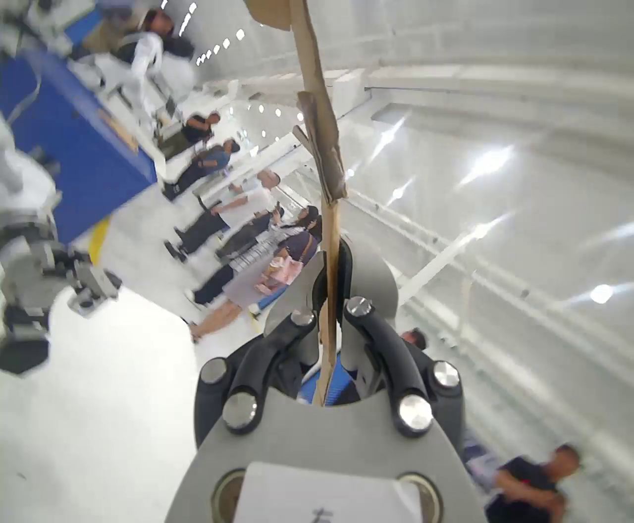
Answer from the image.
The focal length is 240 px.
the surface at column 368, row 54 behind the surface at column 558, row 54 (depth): 1.5m.
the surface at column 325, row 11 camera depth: 3.7m.
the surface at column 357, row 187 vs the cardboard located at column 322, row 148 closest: The cardboard located at column 322, row 148.
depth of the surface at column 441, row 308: 5.4m.
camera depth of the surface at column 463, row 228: 4.3m.
